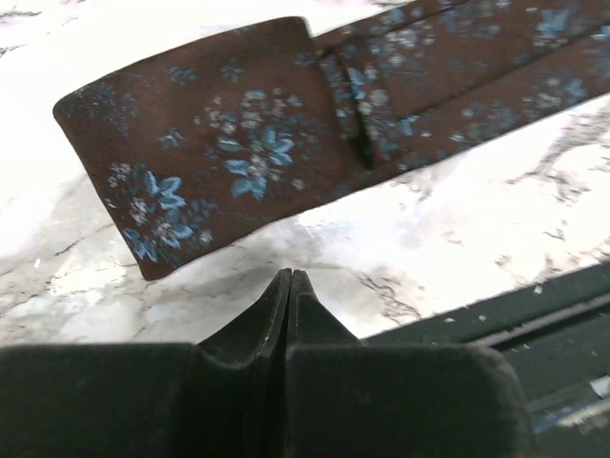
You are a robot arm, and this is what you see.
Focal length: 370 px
The distance from the camera to the point at (452, 91) exceeds that to the point at (99, 97) by 0.064 m.
From where the picture was taken, the point at (376, 92) is about 0.141 m away.
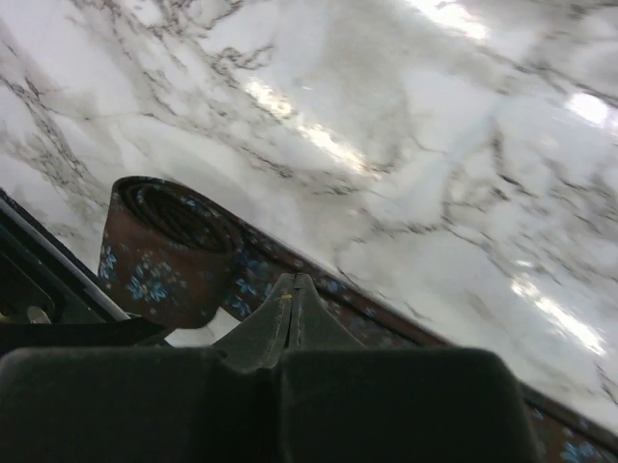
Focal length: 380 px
The distance from the camera to the point at (372, 319) exceeds that to the point at (546, 306) by 0.028 m.
From where the picture was taken, the point at (235, 294) is about 0.224 m away.
